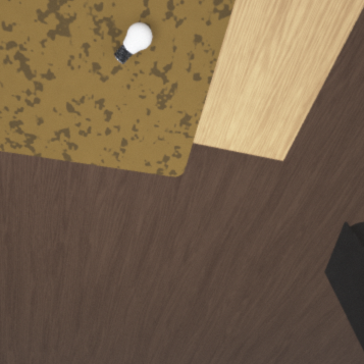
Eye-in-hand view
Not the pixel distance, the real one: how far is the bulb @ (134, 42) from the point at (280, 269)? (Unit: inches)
59.7 in

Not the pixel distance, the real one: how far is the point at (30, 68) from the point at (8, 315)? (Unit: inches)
66.2 in

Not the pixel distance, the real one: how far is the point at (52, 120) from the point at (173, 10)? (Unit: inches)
5.7 in

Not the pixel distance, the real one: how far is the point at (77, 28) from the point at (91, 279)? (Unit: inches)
55.7 in

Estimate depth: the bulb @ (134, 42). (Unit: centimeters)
27.3 cm

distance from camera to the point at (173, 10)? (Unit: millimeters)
280 mm

